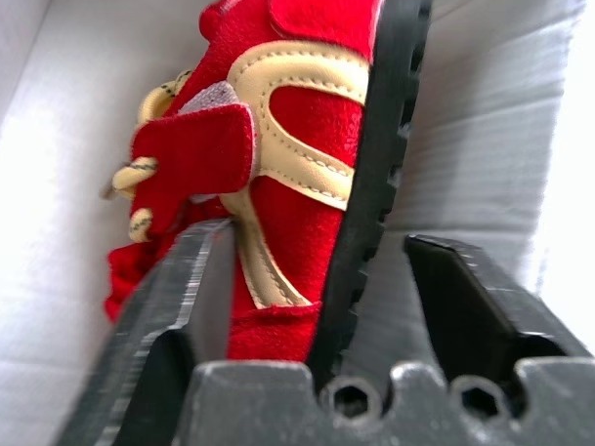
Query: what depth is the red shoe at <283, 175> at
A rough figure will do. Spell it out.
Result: Ninety-eight millimetres.
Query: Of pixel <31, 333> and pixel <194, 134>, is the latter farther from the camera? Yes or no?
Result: No.
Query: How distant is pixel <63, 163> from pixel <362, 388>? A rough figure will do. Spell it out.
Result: Two hundred one millimetres.
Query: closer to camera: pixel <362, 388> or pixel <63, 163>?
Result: Pixel <362, 388>.
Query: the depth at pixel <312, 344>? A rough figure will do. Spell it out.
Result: Ninety-nine millimetres.
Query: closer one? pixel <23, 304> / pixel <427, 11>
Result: Pixel <427, 11>.
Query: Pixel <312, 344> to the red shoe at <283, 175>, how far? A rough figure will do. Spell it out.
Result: Forty-four millimetres.
